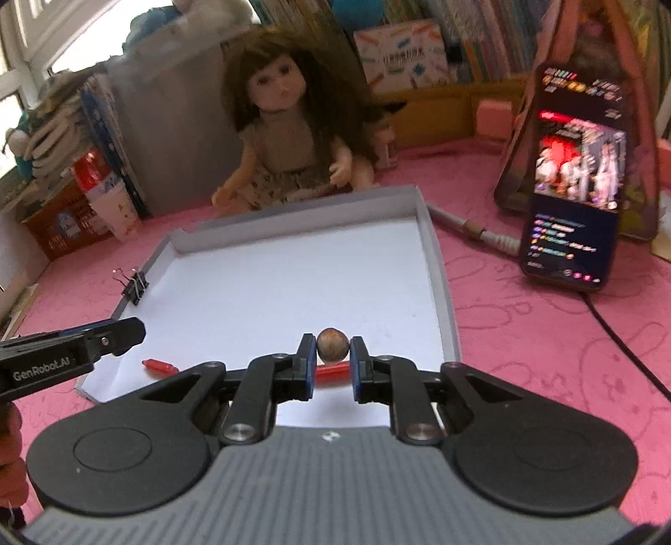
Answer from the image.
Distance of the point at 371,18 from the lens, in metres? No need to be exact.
Approximately 0.31 metres
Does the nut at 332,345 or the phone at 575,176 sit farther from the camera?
The phone
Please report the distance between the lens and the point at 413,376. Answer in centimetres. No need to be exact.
Approximately 8 centimetres
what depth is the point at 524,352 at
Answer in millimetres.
Approximately 170 millimetres
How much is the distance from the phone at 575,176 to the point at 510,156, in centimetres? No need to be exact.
Approximately 8 centimetres
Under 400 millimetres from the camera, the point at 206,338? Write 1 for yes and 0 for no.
1
